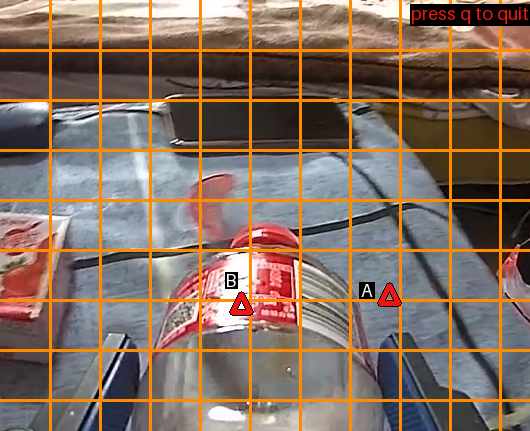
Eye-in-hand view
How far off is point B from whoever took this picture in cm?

Point B has a depth from the camera of 11.1 centimeters.

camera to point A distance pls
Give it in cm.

From the lens, point A is about 28.5 centimeters away.

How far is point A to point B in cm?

From point A to point B it is 19.3 centimeters.

